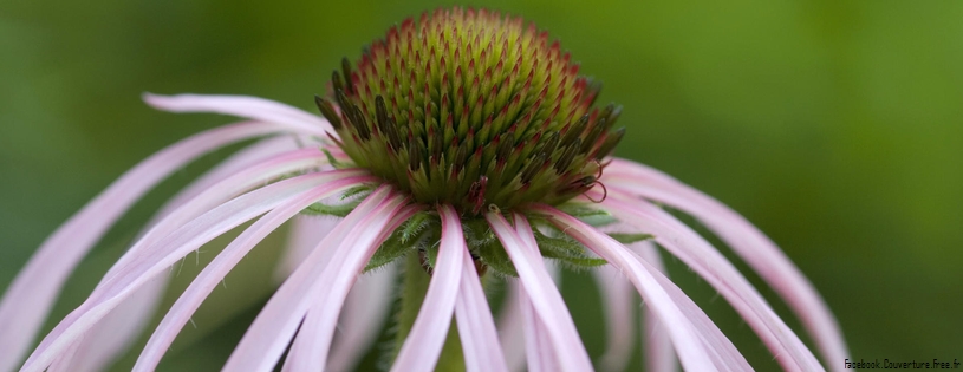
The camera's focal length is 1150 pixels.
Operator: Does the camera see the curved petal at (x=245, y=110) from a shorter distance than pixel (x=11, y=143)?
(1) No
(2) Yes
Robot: 2
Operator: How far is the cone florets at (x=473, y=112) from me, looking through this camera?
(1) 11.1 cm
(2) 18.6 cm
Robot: 1
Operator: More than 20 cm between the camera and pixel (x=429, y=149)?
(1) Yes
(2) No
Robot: 2
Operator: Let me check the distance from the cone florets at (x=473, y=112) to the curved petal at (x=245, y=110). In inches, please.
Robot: 0.9 in
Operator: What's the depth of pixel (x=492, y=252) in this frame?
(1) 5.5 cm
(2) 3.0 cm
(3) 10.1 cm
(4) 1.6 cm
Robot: 3
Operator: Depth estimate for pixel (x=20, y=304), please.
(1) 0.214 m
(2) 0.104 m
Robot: 2
